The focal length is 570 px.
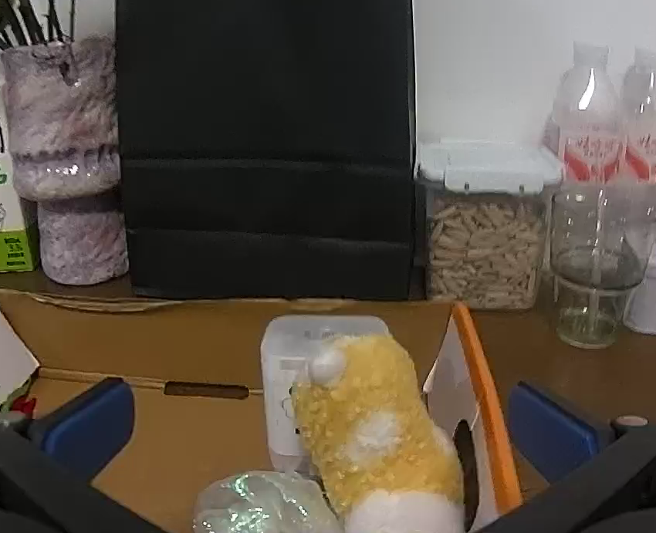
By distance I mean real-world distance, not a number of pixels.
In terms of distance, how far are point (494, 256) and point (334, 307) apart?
17.4 cm

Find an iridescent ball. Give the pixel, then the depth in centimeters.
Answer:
(265,501), 21.5 centimeters

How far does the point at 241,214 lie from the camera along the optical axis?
19.03 inches

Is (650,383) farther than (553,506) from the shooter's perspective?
Yes

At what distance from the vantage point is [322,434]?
0.735ft

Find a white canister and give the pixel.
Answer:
(322,335)

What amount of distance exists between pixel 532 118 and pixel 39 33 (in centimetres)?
47.3

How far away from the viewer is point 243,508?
21.6cm

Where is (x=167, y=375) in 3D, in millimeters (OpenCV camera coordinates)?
(-111, 76, 384)

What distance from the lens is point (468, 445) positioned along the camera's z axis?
26.2 centimetres

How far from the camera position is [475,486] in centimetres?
23.8

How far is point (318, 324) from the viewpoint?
0.302 metres

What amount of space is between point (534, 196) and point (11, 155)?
1.577ft

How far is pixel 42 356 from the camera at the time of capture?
38.8cm

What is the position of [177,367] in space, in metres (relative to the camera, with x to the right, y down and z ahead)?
(-0.103, 0.070, 0.381)

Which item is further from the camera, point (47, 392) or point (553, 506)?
point (47, 392)

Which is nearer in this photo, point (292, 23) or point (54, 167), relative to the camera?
point (292, 23)

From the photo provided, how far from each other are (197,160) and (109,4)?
231mm

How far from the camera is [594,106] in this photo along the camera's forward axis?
454mm
